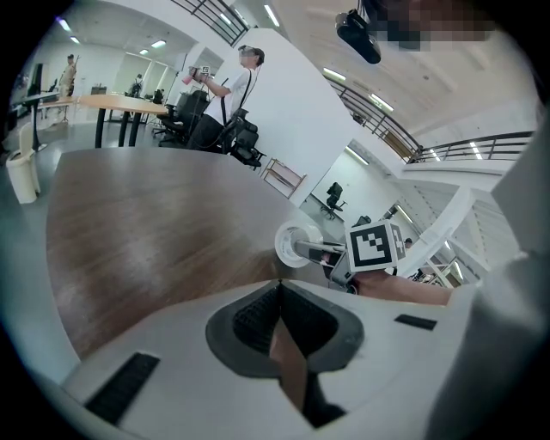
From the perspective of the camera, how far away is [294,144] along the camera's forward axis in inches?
92.12

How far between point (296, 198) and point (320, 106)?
1.908 metres

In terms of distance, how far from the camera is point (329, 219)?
14.204 feet

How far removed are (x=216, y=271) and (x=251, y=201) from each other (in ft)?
0.956

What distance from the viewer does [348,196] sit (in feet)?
15.211

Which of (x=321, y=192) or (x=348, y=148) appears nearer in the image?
(x=348, y=148)

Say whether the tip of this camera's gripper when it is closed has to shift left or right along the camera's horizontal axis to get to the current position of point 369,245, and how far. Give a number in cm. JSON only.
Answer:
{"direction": "right", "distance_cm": 12.3}

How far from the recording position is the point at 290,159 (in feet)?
8.067

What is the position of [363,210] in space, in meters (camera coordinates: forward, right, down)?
(4.568, 3.420, -0.336)

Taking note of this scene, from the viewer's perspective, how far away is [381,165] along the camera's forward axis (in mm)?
3126

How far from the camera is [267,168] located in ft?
7.983

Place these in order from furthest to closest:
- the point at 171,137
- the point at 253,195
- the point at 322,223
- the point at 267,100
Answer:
the point at 322,223
the point at 267,100
the point at 171,137
the point at 253,195

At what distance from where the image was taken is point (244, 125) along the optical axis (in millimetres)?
1948

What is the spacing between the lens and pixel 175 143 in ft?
6.385

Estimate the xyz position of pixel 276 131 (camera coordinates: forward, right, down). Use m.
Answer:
(2.336, -0.018, -1.774)

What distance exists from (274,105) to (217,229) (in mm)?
3006

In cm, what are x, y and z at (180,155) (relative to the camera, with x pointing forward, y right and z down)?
(39.1, -36.3, -23.8)

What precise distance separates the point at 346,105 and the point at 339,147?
2639 mm

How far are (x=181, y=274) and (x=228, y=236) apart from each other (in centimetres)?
12.7

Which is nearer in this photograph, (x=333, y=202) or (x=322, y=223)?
(x=322, y=223)

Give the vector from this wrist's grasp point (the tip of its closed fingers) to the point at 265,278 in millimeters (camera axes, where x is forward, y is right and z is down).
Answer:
(142, -31, 69)

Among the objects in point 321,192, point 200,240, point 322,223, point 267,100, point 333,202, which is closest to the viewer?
point 200,240

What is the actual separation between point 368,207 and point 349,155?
84.33 inches

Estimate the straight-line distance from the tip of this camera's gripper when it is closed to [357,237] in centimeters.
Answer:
13.0

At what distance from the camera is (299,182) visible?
2.418 meters

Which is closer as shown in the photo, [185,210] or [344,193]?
[185,210]

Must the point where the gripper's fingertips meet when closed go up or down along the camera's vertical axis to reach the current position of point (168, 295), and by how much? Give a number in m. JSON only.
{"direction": "down", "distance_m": 0.050}
